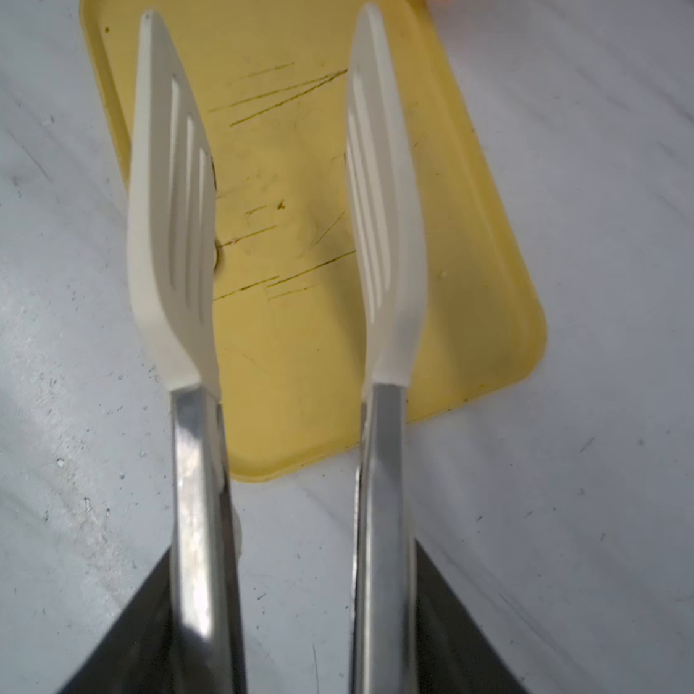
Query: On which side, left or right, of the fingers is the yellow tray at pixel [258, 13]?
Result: left
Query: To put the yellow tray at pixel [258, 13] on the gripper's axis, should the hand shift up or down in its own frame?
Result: up
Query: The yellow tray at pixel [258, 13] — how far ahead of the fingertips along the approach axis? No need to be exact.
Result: 11 inches
